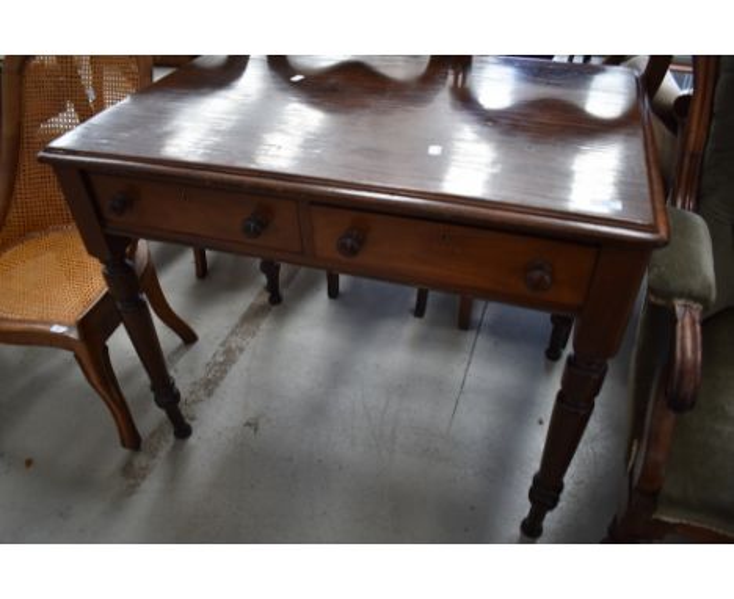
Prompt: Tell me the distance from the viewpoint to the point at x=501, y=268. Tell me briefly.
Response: About 111.8 centimetres from the camera.

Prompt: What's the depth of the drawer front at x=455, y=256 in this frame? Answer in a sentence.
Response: The drawer front at x=455, y=256 sits about 113.4 centimetres away.

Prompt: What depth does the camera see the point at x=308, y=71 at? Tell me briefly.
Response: Somewhere near 148.5 centimetres.

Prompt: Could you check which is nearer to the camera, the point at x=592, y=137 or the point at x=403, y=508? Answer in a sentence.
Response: The point at x=592, y=137 is in front.

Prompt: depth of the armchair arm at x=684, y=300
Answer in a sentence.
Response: It's roughly 112.7 centimetres from the lens.

